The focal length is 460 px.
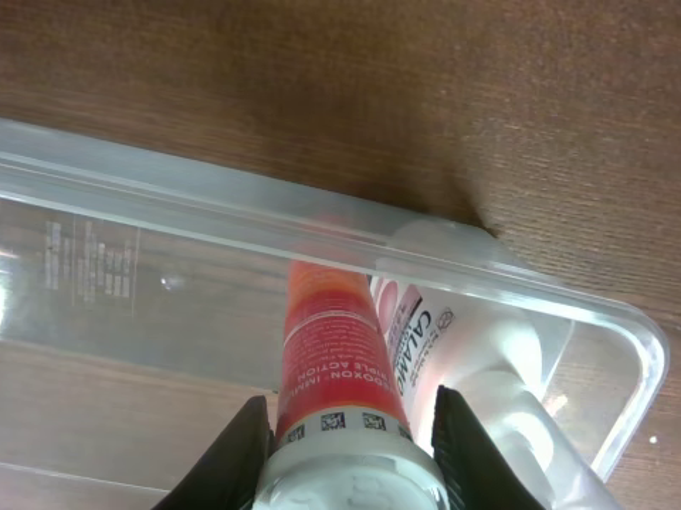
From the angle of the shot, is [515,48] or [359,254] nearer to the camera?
[359,254]

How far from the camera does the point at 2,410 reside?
247mm

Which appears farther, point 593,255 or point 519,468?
point 593,255

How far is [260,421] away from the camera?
0.266ft

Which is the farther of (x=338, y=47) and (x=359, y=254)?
(x=338, y=47)

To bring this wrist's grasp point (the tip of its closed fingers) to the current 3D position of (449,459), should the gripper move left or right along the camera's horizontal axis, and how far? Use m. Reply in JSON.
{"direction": "right", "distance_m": 0.020}

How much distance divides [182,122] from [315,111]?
0.189ft

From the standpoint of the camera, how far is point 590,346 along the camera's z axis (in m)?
0.245

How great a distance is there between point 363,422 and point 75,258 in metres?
0.188

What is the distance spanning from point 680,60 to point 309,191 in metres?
0.166

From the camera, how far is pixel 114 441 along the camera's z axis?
0.844 feet

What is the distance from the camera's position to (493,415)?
11.5 cm

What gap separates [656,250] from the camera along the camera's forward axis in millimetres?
227

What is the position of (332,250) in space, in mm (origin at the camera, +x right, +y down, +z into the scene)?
(-2, -1, 116)

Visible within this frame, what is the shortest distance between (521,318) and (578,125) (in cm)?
12.0

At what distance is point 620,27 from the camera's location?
0.626 ft

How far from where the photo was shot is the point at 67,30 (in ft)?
0.594

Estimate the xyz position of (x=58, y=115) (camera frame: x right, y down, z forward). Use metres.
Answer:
(-0.121, -0.060, 0.192)

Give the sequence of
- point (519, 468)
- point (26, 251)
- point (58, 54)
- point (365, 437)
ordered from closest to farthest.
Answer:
1. point (365, 437)
2. point (519, 468)
3. point (58, 54)
4. point (26, 251)

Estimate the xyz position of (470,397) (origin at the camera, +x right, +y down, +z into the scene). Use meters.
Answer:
(0.034, 0.037, 0.121)

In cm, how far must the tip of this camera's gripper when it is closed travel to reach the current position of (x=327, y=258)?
3.9

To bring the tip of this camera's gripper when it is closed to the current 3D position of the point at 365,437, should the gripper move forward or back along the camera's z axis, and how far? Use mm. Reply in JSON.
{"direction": "back", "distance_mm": 17}

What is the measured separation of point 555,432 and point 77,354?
225mm

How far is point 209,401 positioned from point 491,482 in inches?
8.44

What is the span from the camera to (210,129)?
0.197 meters

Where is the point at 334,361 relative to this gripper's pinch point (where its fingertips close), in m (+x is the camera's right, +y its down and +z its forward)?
(0.002, -0.012, 0.004)

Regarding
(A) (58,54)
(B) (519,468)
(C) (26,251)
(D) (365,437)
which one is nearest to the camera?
(D) (365,437)
